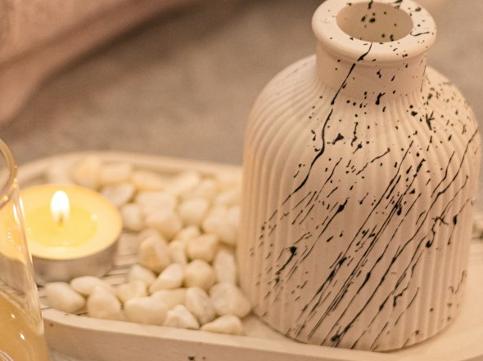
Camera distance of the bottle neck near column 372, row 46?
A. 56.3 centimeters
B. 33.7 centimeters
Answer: A. 56.3 centimeters
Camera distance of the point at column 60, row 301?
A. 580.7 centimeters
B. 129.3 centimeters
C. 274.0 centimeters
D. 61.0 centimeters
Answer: D. 61.0 centimeters
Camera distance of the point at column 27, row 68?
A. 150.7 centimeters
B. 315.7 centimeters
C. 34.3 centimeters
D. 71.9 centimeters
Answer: D. 71.9 centimeters
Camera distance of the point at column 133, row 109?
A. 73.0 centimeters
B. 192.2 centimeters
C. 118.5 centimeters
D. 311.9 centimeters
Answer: A. 73.0 centimeters
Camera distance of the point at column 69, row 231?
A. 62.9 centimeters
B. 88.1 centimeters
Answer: A. 62.9 centimeters
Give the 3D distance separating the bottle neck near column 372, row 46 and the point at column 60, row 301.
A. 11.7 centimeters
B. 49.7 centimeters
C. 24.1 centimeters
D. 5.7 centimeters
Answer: A. 11.7 centimeters
